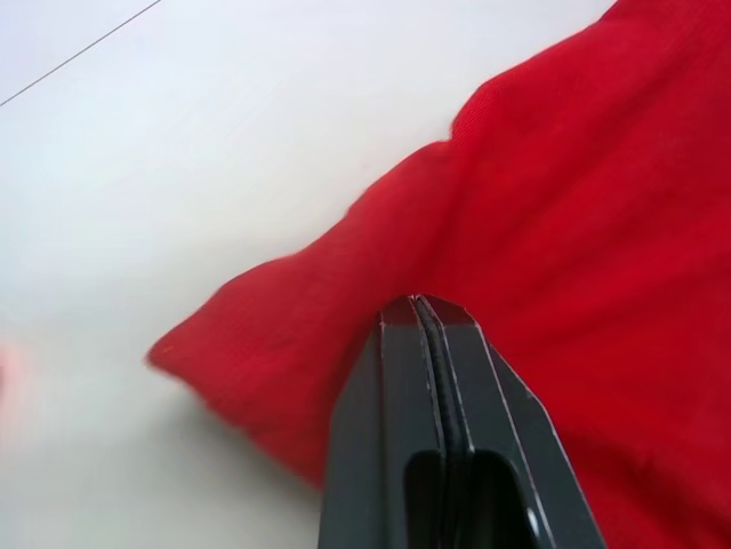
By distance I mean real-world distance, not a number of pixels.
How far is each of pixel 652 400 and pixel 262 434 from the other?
0.072 m

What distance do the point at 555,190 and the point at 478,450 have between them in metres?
0.071

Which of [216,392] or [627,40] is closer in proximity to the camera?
[216,392]

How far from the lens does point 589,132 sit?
108 millimetres

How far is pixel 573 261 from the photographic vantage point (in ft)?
0.329

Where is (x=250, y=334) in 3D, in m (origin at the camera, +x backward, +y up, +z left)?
(-0.081, -0.011, 0.021)

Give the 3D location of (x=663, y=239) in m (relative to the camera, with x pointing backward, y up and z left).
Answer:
(-0.103, 0.009, -0.069)

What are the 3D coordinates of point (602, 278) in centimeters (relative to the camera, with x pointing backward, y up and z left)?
(-9.9, 0.0, -5.3)

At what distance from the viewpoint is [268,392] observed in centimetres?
7.7

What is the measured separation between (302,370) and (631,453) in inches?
2.31

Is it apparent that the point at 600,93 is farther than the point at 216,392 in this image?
Yes

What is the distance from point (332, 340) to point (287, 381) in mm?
11

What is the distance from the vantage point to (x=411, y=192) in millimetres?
98

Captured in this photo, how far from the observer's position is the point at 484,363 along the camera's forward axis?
66 millimetres

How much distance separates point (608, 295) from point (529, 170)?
3.3cm

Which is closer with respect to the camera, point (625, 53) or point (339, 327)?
point (339, 327)

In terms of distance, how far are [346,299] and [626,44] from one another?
4.13 inches

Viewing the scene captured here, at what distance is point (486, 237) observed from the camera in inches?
4.00

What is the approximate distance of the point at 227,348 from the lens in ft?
0.265

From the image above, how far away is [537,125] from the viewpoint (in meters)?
0.109

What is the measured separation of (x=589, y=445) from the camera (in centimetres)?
7.9
